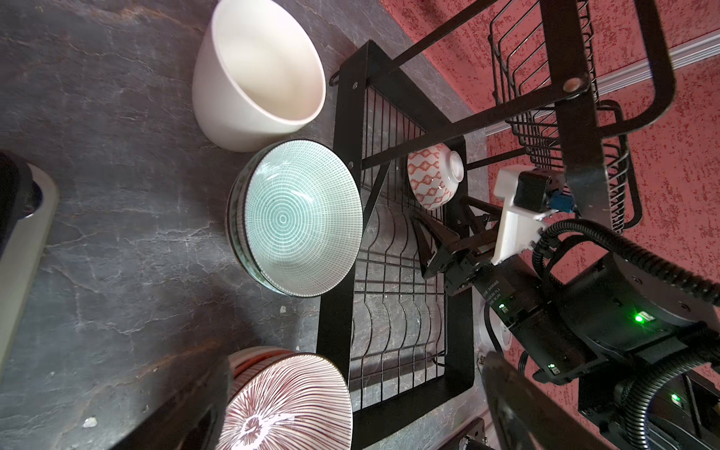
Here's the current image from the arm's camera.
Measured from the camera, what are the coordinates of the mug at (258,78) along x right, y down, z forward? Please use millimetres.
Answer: [-88, -121, 227]
